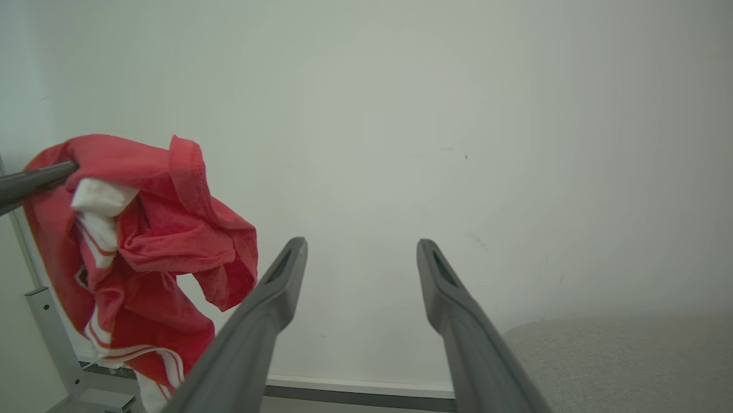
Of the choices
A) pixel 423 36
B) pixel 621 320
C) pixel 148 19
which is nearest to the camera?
pixel 621 320

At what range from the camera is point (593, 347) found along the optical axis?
0.355 m

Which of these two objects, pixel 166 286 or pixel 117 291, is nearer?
pixel 117 291

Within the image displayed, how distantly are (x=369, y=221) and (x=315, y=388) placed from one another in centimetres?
47.8

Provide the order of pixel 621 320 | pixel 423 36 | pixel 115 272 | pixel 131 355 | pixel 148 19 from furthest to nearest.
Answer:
pixel 148 19 > pixel 423 36 > pixel 621 320 > pixel 131 355 > pixel 115 272

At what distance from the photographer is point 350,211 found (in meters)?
0.594

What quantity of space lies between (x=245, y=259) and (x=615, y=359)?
439 mm

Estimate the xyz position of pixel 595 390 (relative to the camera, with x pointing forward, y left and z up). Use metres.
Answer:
(0.298, -0.259, -0.182)

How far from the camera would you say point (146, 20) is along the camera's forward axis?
56.7 centimetres

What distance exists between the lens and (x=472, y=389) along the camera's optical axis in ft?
0.201

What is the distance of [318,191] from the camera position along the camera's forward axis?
59.6cm

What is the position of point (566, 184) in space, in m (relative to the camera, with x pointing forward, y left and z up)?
(0.502, -0.371, 0.082)

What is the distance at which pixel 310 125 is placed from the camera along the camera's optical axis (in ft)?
1.846

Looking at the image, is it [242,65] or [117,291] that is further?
[242,65]

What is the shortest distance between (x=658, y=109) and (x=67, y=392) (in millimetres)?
1458

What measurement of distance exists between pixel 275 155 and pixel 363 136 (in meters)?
0.194

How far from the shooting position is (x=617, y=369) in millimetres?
313

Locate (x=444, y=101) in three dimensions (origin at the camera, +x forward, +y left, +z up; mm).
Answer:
(505, -146, 232)

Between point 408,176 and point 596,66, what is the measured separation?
0.360m

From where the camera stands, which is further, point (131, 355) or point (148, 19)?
point (148, 19)

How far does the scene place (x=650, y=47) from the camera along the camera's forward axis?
41.8 cm

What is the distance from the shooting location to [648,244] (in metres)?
0.500

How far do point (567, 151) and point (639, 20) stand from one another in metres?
0.224
